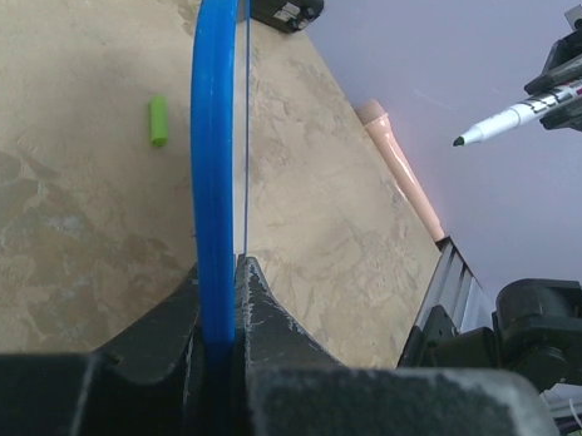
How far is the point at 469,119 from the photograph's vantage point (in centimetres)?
70.7

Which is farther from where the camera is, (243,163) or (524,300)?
(524,300)

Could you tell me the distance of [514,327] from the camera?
0.439 metres

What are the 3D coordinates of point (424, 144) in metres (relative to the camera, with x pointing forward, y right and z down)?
(0.741, 0.198, -0.111)

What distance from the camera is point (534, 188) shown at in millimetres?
704

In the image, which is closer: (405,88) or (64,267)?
(64,267)

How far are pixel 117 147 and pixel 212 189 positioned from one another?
10.37 inches

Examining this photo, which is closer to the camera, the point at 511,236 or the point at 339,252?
the point at 339,252

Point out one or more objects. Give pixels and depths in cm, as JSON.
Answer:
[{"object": "blue strip", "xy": [218, 123], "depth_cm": 6.8}, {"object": "small green cap", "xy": [156, 120], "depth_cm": 34.2}]

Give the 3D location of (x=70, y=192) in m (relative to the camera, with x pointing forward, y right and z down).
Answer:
(0.267, -0.124, -0.014)

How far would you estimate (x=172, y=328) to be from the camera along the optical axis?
0.089 m

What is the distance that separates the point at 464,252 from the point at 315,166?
354 mm

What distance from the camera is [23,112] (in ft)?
0.864

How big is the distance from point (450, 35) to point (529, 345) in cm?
43.9

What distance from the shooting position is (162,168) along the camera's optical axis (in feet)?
1.104

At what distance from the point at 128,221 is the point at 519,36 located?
58.9 centimetres

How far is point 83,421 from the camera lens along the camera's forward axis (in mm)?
39

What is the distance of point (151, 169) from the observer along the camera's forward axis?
1.071 ft
